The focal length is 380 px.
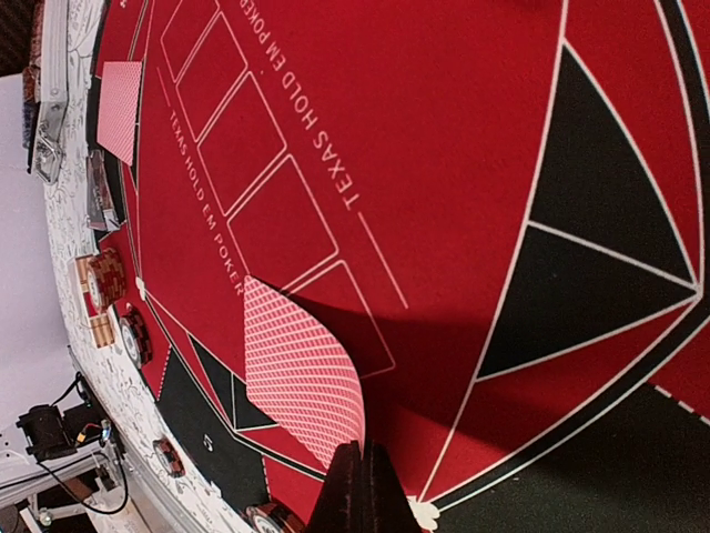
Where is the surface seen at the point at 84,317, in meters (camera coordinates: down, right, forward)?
(0.052, -0.268, 0.304)

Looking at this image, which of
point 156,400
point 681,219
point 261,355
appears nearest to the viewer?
point 681,219

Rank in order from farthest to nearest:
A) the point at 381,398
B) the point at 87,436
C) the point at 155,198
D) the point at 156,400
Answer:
the point at 87,436 → the point at 156,400 → the point at 155,198 → the point at 381,398

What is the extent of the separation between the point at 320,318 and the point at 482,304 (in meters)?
0.054

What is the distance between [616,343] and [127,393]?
16.66 inches

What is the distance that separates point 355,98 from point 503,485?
11.7 centimetres

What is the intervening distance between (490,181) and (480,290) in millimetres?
25

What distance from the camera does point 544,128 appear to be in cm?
6.9

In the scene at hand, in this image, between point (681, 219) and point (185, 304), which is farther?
point (185, 304)

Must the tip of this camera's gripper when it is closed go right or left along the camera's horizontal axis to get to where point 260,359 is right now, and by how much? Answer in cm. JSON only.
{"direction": "left", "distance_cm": 4.0}

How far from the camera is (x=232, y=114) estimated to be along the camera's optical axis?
127 millimetres

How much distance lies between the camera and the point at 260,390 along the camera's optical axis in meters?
0.152

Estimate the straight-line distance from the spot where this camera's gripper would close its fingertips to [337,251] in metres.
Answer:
0.059

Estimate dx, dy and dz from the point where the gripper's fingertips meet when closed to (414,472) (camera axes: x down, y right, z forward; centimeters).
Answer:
(1.6, 1.7, 1.7)

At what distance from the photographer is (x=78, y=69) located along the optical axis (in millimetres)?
273

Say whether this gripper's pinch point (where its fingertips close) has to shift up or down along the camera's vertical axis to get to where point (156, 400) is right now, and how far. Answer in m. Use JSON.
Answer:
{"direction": "down", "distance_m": 0.055}

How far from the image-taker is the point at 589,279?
0.228 feet

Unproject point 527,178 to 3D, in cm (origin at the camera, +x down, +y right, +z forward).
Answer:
(-1.8, 3.6, 7.4)

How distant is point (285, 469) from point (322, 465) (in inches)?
1.19

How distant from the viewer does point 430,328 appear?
3.79 inches

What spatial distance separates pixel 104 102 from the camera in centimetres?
21.5

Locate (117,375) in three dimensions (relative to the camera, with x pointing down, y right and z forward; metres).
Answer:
(0.122, -0.264, 0.347)

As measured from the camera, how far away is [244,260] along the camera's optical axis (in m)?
0.139

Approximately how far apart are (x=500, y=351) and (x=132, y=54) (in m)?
0.244

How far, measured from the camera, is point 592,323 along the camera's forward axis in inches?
2.78

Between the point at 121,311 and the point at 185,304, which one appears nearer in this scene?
the point at 185,304
